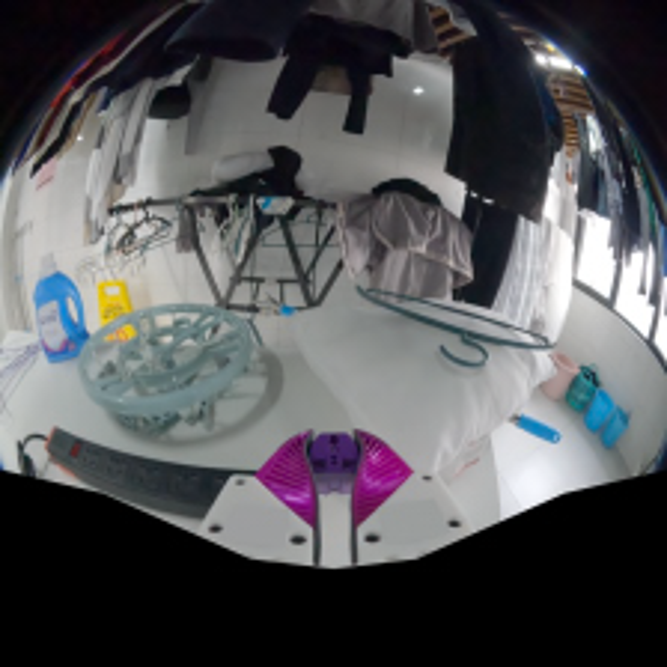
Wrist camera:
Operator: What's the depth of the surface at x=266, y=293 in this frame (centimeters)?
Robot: 136.1 cm
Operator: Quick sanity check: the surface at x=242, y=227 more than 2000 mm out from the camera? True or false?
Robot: false
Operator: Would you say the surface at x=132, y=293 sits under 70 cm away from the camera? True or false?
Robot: false
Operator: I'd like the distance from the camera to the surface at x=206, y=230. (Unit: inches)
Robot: 49.5 in
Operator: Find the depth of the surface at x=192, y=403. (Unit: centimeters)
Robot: 26.4 cm
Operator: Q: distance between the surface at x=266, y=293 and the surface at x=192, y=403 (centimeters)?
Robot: 115.2 cm
